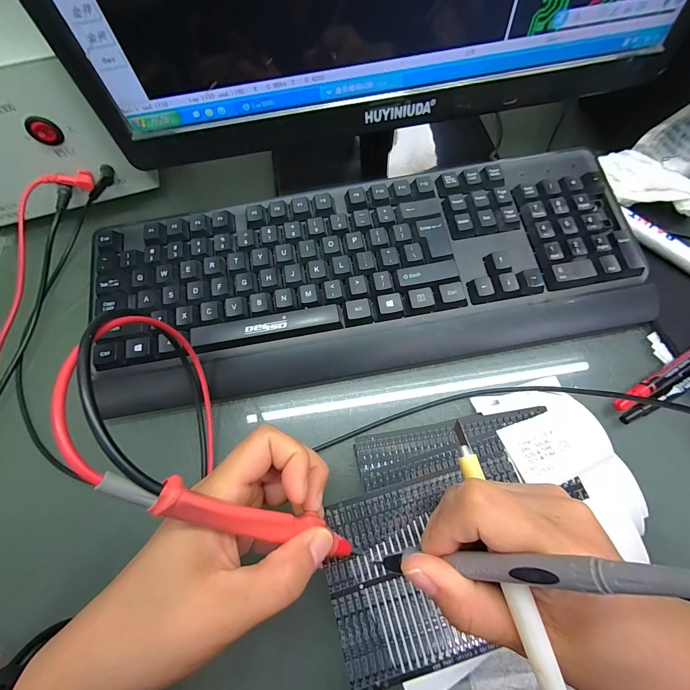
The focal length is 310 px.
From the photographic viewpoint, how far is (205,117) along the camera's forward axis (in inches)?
9.25

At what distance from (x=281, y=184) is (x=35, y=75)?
0.185 metres

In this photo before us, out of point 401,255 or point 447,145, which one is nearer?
point 401,255

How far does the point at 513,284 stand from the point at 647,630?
19.4 cm

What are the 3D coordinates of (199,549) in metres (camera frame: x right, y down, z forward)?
(-0.061, 0.086, 0.130)

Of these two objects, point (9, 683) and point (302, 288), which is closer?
point (9, 683)

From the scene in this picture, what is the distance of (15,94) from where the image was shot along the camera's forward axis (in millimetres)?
228

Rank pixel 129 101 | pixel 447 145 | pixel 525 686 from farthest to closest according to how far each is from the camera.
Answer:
1. pixel 447 145
2. pixel 129 101
3. pixel 525 686

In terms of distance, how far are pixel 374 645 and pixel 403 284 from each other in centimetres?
22.5

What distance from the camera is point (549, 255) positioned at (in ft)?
0.782

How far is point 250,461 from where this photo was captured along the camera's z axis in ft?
0.495

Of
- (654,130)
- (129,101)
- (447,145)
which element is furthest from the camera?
(447,145)

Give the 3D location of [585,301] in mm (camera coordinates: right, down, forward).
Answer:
(187, -34, 238)

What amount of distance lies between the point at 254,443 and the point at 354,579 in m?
0.105

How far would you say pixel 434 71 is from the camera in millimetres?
230

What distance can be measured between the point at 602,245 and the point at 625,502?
185mm

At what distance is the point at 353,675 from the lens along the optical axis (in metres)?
0.165

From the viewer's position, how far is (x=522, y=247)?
0.248 meters

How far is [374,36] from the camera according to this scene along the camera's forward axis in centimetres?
54.6

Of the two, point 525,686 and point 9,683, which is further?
point 525,686

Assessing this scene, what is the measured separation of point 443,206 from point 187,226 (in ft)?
0.701

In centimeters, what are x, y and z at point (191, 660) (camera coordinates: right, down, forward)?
(-5.9, 12.3, 11.9)

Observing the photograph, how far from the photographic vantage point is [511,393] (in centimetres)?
22.2
